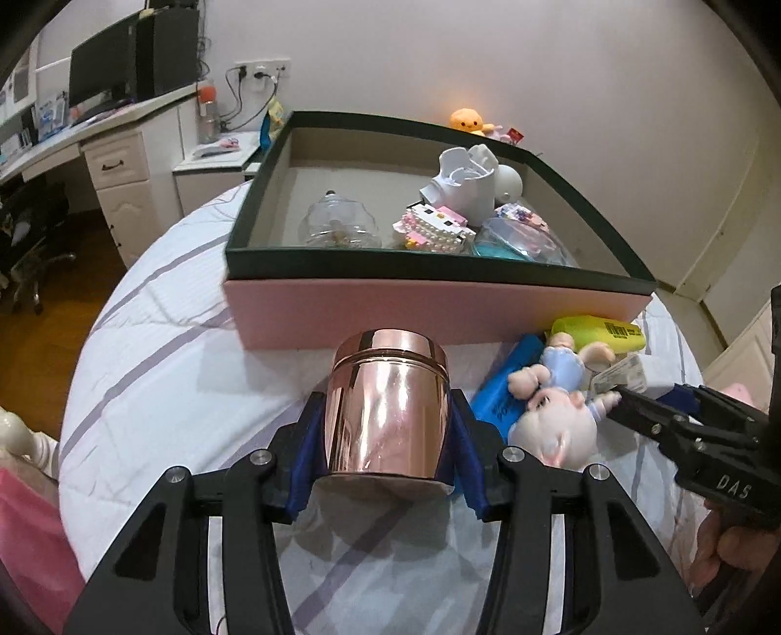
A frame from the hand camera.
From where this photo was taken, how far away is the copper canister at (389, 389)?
Approximately 9.2 centimetres.
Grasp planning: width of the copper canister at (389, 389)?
Roughly 4.1 centimetres.
